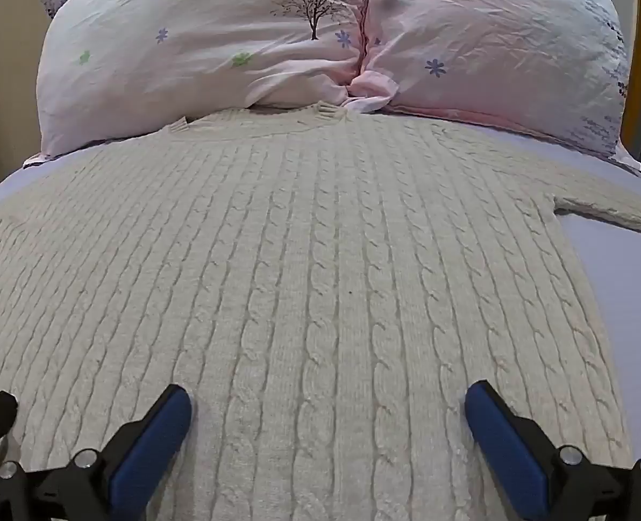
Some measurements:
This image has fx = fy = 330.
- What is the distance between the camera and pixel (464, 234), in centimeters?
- 17.5 cm
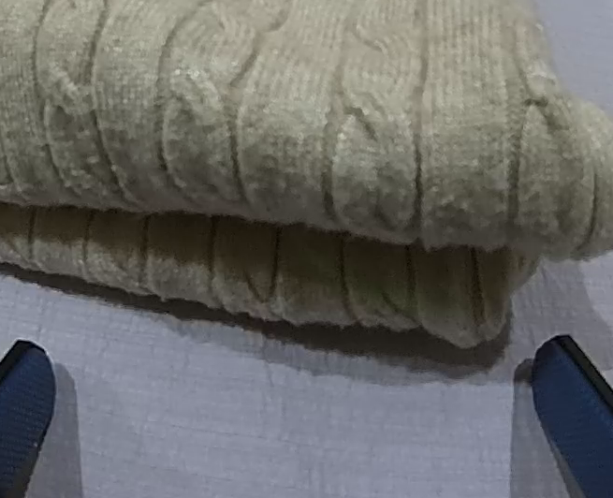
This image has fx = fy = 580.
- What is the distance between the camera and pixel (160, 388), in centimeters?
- 11.8 cm
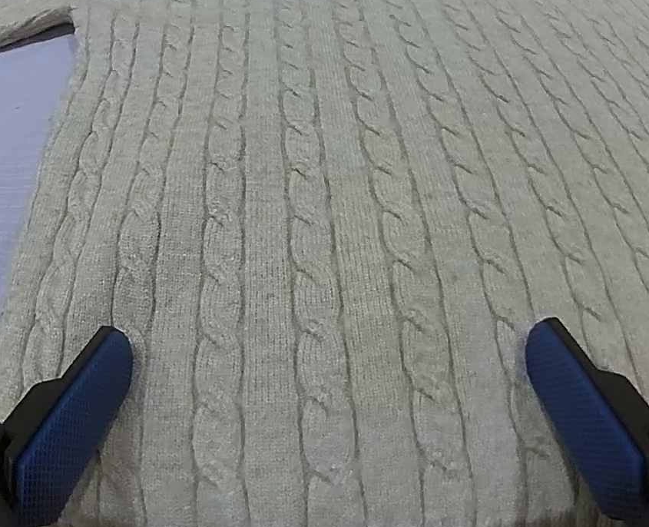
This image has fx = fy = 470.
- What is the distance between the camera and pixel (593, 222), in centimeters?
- 12.8 cm
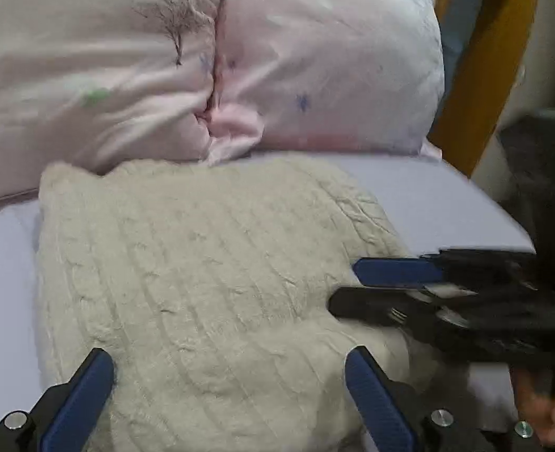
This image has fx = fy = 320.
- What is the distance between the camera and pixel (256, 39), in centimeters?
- 33.1 cm
